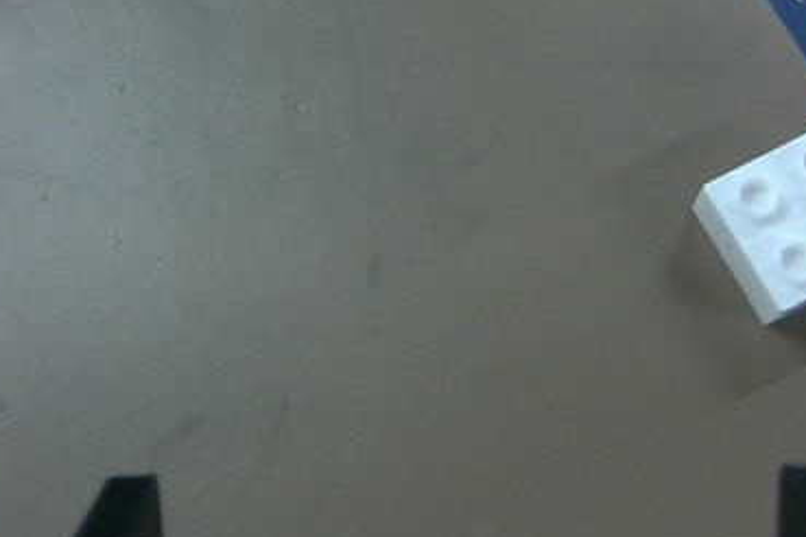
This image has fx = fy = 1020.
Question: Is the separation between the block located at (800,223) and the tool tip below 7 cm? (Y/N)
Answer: N.

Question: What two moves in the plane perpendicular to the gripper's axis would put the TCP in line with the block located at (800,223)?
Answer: Right by 7.7 cm; up by 3.1 cm.

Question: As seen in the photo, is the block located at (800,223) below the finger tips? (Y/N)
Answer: N.

